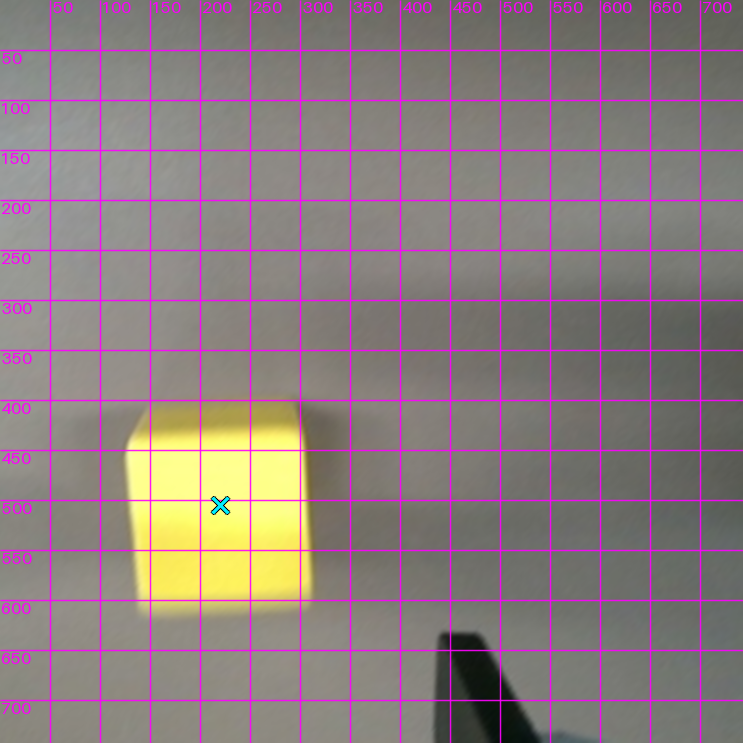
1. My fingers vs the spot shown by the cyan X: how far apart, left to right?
right: 4 mm
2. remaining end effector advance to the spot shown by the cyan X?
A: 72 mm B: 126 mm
A
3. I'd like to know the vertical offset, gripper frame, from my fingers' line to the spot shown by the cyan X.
up: 7 mm
